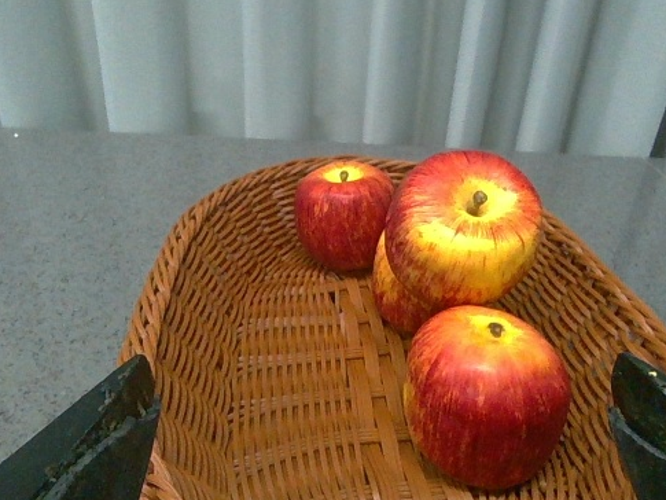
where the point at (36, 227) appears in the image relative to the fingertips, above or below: above
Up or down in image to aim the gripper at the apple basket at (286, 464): down
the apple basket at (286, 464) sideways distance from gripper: left: 1.0in
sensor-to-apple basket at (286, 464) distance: 9.6in
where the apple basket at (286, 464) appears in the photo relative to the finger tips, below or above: below
